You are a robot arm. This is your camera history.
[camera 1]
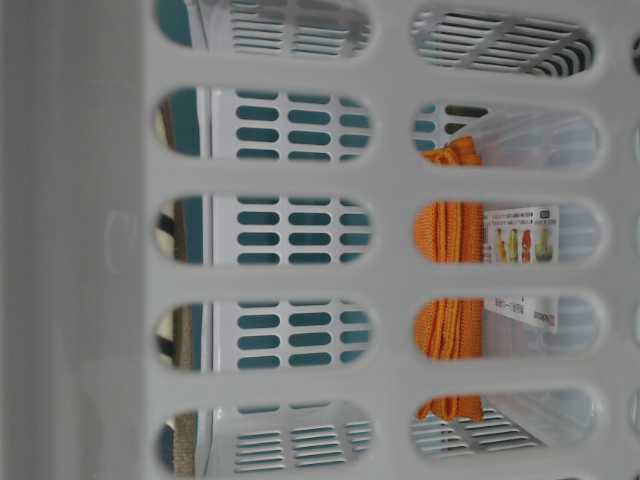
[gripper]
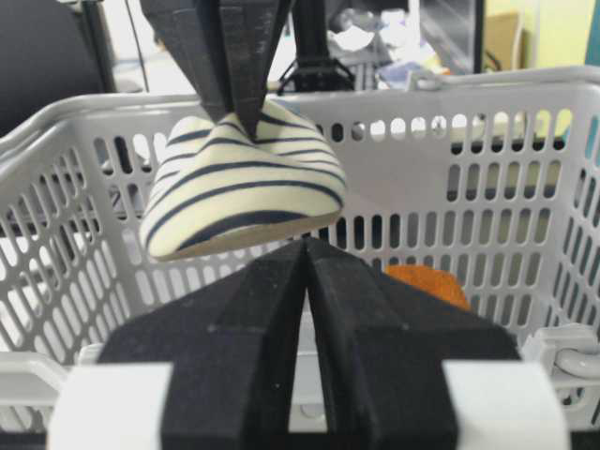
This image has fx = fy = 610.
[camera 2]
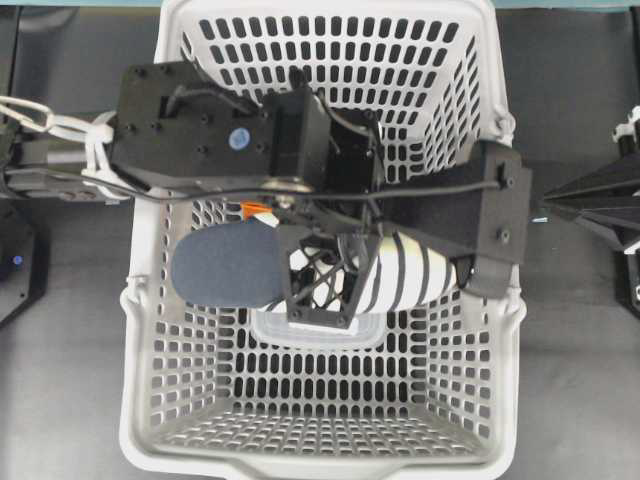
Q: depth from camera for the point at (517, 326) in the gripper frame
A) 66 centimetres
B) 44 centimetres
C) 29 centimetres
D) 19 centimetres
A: B
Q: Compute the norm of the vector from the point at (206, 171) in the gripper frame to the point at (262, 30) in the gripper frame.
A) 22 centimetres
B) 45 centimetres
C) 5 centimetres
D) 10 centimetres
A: C
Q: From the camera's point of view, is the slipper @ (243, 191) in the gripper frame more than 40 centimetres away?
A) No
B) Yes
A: A
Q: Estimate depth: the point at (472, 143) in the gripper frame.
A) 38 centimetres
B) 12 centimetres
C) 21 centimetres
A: A
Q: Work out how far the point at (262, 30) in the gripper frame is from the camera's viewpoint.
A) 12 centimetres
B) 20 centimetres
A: B
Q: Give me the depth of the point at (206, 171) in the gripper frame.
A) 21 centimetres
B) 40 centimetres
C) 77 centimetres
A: A
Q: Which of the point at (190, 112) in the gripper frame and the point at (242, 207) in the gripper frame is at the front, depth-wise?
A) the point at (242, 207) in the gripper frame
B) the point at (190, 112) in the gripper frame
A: A
